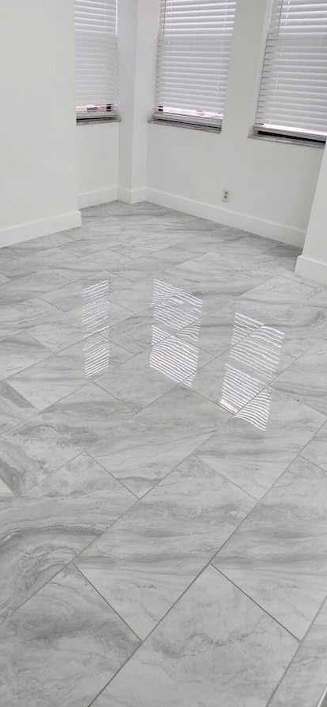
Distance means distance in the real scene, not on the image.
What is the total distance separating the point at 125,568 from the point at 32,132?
3175mm

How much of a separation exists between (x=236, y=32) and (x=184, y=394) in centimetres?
311

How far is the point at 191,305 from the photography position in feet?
10.0

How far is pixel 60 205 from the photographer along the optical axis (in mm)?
4025

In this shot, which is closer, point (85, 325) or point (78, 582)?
point (78, 582)

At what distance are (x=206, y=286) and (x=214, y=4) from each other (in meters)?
2.49

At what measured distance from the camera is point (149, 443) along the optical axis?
1.99m

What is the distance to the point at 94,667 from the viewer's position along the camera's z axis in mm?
1323

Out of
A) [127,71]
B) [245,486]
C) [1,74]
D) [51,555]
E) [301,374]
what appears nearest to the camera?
[51,555]

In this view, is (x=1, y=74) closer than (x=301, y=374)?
No

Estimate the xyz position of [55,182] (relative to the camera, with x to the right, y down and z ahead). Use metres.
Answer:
(-0.91, -1.44, 3.87)

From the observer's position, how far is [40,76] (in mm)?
3371

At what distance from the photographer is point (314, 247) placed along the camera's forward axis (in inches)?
134

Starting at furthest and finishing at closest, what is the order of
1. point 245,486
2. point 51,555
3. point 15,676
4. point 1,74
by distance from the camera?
point 1,74, point 245,486, point 51,555, point 15,676

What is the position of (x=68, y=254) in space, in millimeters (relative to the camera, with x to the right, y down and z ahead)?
(-730, -771, 3644)

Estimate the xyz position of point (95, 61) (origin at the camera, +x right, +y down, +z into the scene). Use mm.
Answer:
(-616, -2668, 4093)

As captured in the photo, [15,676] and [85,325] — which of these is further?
[85,325]

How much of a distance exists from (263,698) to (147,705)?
0.28 m

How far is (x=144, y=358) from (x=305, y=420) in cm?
82

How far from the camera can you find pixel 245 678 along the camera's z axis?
134cm

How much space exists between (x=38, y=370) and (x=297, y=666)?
1.53m

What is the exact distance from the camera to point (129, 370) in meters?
2.41

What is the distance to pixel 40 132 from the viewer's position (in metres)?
3.57
